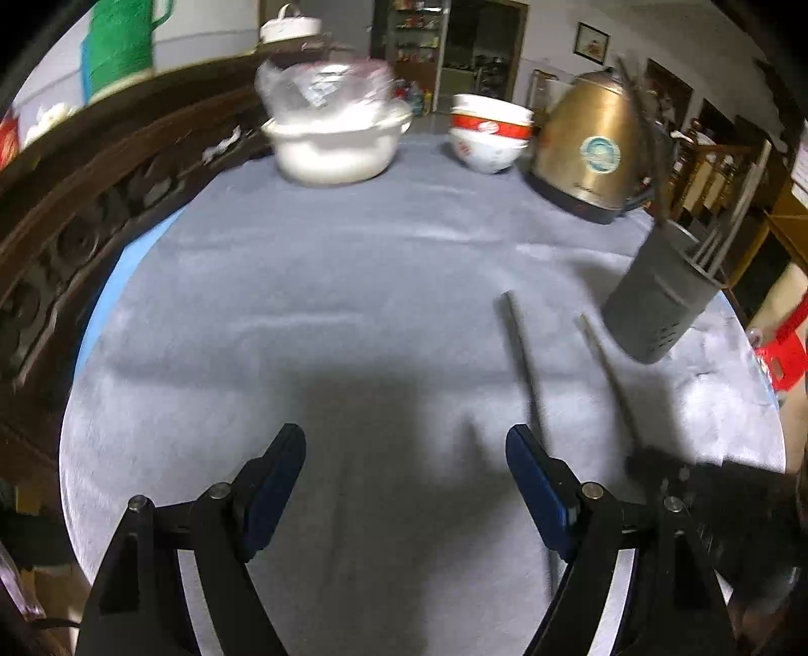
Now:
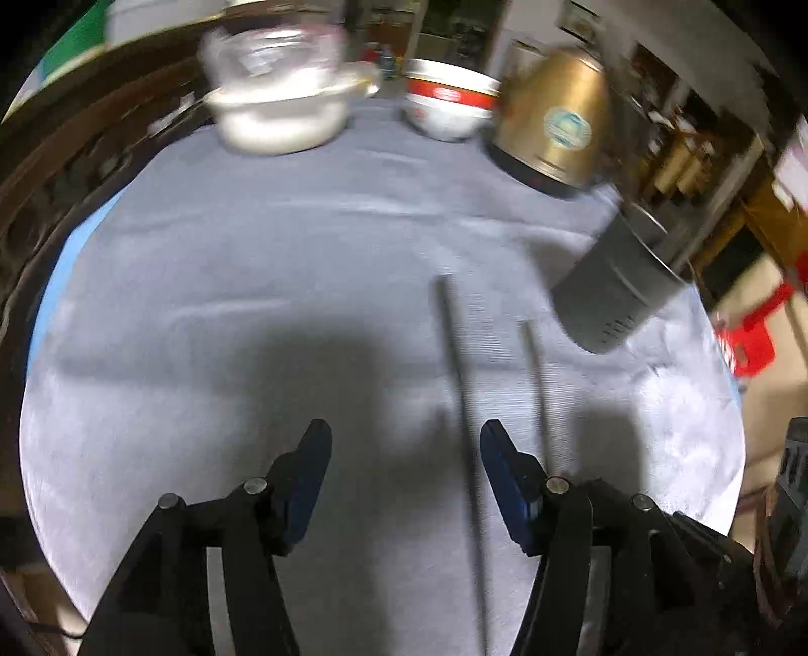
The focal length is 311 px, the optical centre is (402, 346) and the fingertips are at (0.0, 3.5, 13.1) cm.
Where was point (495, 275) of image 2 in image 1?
[549, 295]
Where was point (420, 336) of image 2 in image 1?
[489, 349]
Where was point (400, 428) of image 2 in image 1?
[461, 434]
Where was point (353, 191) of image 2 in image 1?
[412, 219]
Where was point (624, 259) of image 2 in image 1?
[664, 267]
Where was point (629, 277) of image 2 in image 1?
[670, 284]
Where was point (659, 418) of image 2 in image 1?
[704, 423]
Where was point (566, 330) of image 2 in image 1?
[617, 343]
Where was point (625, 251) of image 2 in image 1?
[664, 259]
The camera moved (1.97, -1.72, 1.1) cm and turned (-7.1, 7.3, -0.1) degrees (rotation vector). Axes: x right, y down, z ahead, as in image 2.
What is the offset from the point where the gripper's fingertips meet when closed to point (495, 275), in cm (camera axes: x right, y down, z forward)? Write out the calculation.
Match in image 1: (549, 295)
Lens distortion: too large to triangulate
Depth by eye: about 23.8 cm
Right of the camera: about 7.5 cm
Down from the camera: about -5.7 cm
Offset = (right, down, depth) - fingertips = (7.5, -5.7, 23.8) - (0.0, 3.5, 13.1) = (7.5, -9.2, 10.7) cm
Between the fingers? no
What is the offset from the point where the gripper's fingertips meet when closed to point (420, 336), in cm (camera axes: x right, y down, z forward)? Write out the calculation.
Match in image 1: (489, 349)
Lens distortion: too large to triangulate
Depth by eye: about 19.6 cm
Right of the camera = (x - centre x) * depth / focal length = (420 - 402) * 19.6 / 311 = 1.1 cm
Down from the camera = (y - centre y) * depth / focal length = (336 - 346) * 19.6 / 311 = -0.6 cm
Offset = (right, down, depth) - fingertips = (1.1, -0.6, 19.6) - (0.0, 3.5, 13.1) = (1.1, -4.1, 6.5) cm
Between the fingers? no
